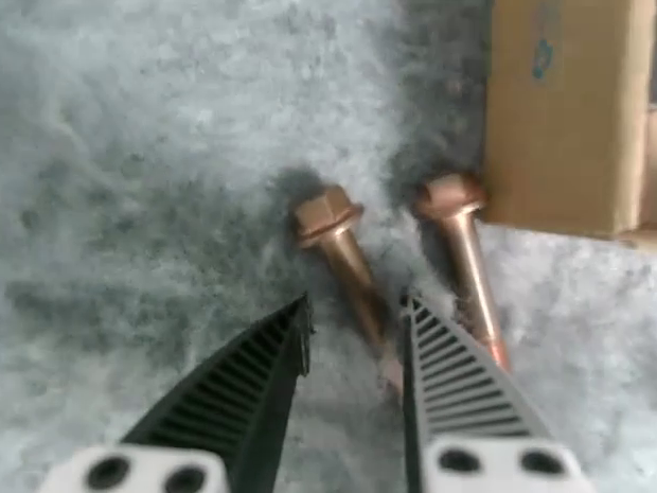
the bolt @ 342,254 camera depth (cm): 12.2
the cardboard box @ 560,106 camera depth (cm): 10.7
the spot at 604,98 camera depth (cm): 9.5
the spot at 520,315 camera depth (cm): 14.4
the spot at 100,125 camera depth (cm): 11.9
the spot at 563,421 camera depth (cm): 14.6
